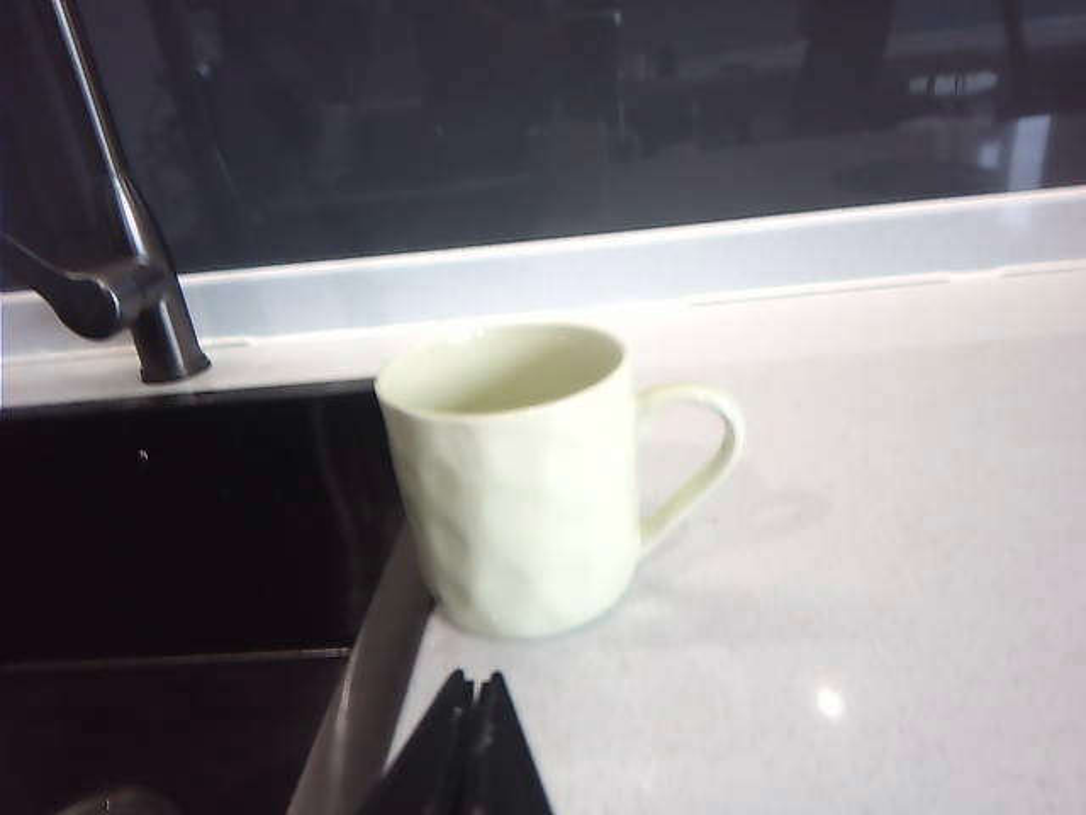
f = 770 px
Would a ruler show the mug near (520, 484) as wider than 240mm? no
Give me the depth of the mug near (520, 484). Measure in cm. 24.1cm
